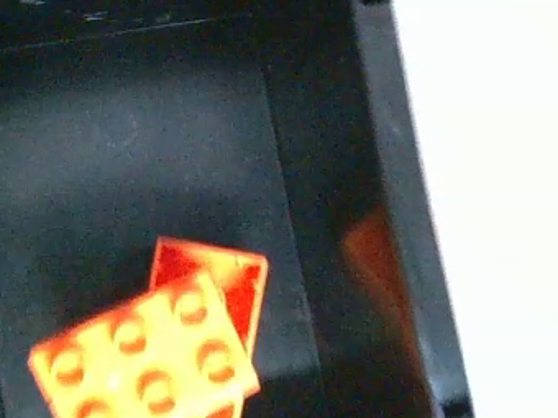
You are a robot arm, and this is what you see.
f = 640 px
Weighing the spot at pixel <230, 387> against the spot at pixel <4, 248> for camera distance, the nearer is the spot at pixel <230, 387>.
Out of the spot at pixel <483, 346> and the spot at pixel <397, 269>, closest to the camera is the spot at pixel <397, 269>.
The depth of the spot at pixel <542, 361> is 22.6cm.
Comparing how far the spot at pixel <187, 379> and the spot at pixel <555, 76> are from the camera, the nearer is the spot at pixel <187, 379>.
